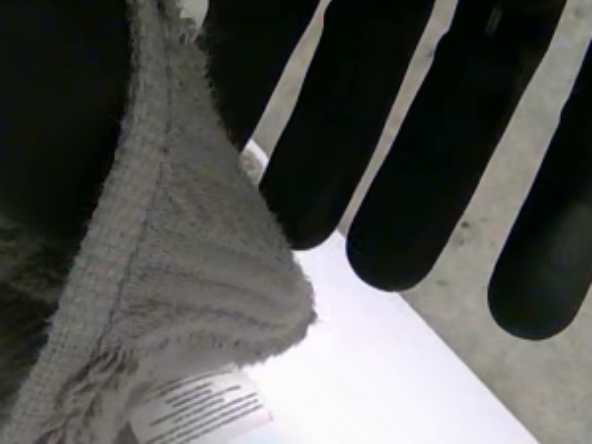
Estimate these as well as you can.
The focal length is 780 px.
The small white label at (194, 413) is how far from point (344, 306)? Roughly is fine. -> approx 9 inches
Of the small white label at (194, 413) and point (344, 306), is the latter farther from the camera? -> Yes.
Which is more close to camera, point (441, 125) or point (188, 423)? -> Pretty sure it's point (441, 125).
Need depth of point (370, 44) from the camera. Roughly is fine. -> Approximately 5 inches.
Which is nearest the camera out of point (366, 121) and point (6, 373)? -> Going with point (366, 121).
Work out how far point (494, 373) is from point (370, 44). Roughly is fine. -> Estimated: 20 inches.
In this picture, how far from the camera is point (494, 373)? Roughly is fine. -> Depth: 24 inches.
